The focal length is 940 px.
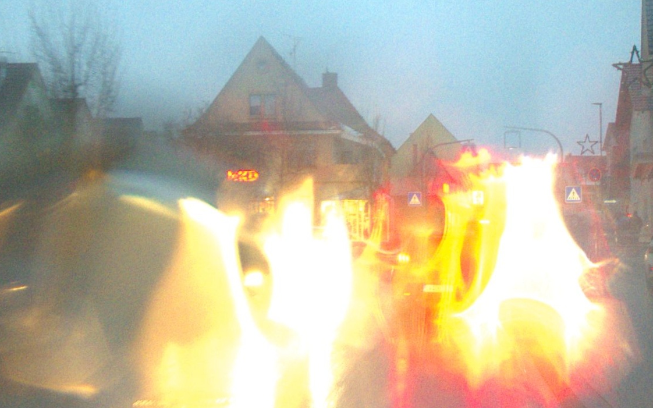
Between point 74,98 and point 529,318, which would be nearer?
point 529,318

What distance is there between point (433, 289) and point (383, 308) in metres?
0.89

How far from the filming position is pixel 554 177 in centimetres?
4525

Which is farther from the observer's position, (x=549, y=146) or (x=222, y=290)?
(x=549, y=146)

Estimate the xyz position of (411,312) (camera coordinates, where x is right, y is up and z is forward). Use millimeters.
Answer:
(1431, -1743, 15682)

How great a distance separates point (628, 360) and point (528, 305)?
24.7 ft

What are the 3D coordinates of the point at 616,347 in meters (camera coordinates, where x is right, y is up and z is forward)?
(3.51, -1.66, 11.23)

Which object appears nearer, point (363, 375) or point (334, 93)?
point (363, 375)

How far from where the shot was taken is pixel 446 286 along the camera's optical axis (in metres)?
15.6

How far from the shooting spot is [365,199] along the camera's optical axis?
53.6 metres

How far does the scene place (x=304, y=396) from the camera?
8321mm

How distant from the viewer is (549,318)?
49.9ft

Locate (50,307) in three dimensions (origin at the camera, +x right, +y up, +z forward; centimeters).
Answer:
(-419, -150, 1439)

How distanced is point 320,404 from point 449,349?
7568mm

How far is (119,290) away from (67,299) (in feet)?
13.9

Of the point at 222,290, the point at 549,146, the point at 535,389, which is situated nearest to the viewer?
the point at 535,389

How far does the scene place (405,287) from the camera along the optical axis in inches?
620

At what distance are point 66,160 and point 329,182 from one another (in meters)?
43.6

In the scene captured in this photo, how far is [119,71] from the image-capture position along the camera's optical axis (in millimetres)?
17339

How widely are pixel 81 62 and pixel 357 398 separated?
11.3 meters

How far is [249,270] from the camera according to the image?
1520cm

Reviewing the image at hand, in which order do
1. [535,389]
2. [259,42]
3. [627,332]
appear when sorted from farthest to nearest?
[259,42] → [627,332] → [535,389]

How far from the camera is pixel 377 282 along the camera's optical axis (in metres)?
15.7
